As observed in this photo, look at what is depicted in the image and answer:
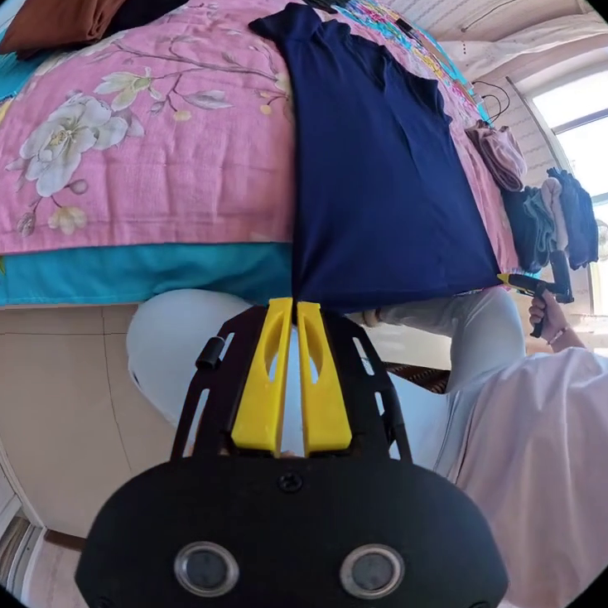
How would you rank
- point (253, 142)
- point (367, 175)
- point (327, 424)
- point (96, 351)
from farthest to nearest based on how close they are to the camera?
point (96, 351)
point (367, 175)
point (253, 142)
point (327, 424)

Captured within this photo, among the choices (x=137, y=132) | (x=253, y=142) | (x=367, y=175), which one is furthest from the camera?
(x=367, y=175)

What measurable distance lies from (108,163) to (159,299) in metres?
0.149

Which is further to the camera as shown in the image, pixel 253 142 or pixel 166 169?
pixel 253 142

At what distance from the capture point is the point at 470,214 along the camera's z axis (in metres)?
0.413

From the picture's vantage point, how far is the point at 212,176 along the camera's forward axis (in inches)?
7.76

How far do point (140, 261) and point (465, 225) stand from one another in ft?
1.784

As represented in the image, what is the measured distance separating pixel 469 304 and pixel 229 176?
0.636 m

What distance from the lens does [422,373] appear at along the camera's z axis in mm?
516

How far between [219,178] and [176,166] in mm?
46

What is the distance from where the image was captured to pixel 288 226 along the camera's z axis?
0.793 feet

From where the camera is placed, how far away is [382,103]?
0.331 m

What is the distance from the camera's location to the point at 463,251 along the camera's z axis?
38.4 cm

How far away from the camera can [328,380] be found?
0.079 meters

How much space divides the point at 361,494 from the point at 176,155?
269 mm

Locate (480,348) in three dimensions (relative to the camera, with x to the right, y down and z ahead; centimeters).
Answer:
(38.0, 9.7, 41.4)

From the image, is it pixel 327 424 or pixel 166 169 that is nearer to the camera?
pixel 327 424

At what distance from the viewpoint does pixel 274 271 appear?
262 mm

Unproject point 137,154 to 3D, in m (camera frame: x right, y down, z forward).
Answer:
(-0.157, -0.141, 0.159)

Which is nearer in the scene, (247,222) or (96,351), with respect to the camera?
(247,222)

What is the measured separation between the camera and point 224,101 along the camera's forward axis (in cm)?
19.7

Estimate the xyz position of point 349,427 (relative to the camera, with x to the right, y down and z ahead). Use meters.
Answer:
(0.014, 0.037, 0.064)

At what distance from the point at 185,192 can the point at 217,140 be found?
6.8 centimetres
